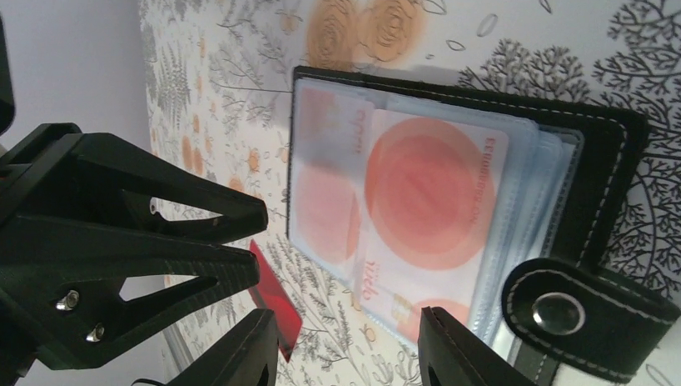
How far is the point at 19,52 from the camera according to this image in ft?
1.569

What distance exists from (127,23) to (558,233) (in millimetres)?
633

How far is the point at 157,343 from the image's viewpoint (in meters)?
0.754

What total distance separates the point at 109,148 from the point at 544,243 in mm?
164

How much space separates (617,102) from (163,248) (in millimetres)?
142

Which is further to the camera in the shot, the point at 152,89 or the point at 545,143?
the point at 152,89

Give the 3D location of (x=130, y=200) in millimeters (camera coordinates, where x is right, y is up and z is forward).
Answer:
(-92, -3, 157)

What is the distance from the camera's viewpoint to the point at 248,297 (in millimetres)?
315

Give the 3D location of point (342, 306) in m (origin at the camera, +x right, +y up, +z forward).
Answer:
(0.001, -0.063, 0.198)

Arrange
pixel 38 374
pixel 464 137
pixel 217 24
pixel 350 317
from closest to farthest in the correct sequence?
1. pixel 464 137
2. pixel 350 317
3. pixel 217 24
4. pixel 38 374

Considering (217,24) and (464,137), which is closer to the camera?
(464,137)

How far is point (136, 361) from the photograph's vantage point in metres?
0.739

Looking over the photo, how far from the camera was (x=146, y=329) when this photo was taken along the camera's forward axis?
140mm

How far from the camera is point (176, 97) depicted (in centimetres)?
41.0

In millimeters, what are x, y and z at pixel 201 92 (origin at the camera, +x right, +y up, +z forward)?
(-131, 95, 341)

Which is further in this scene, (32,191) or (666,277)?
(32,191)

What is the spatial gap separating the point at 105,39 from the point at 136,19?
5.3 cm

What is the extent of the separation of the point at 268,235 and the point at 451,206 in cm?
17.4

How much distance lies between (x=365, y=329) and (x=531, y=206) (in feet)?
0.381

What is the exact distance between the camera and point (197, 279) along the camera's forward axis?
14.3cm

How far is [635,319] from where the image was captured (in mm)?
74

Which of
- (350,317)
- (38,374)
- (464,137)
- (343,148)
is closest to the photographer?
(464,137)

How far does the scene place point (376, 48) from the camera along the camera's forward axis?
0.500 feet
